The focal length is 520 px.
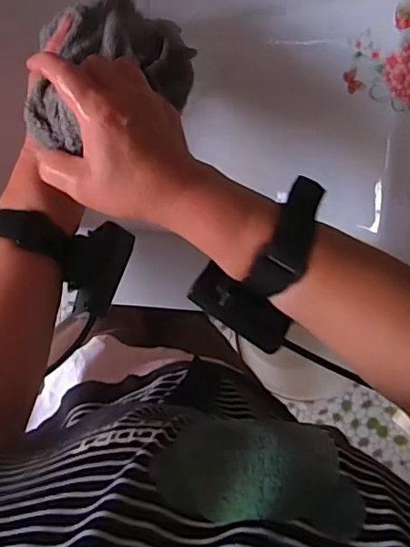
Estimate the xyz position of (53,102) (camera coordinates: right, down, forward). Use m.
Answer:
(-0.103, -0.117, 0.331)

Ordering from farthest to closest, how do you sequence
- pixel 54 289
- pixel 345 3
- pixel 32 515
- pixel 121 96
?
pixel 345 3
pixel 54 289
pixel 121 96
pixel 32 515

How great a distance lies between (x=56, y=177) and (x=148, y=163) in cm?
6.7

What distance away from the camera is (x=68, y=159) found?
33.0 cm

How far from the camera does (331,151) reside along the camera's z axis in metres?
0.509

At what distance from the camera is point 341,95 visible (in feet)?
1.602

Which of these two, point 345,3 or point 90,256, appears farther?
point 345,3

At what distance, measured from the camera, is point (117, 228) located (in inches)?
15.46

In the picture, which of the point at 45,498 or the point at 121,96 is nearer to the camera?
the point at 45,498

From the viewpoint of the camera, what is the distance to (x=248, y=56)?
511 millimetres

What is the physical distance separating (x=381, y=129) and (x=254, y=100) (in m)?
0.131

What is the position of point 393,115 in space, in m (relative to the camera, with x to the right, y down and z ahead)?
(0.168, -0.145, 0.461)

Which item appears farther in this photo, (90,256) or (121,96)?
(90,256)

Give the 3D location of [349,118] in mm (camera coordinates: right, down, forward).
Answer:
(138, -151, 490)

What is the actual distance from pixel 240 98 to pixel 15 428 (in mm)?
369

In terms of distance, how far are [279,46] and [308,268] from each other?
287 millimetres

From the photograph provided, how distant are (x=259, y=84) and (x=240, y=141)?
64 millimetres

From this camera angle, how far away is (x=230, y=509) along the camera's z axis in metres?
0.234

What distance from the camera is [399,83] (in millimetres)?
451

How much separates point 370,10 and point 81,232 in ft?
1.071

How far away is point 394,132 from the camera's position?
1.526 ft

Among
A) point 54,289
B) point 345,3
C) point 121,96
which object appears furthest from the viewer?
point 345,3

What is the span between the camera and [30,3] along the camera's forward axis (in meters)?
0.474
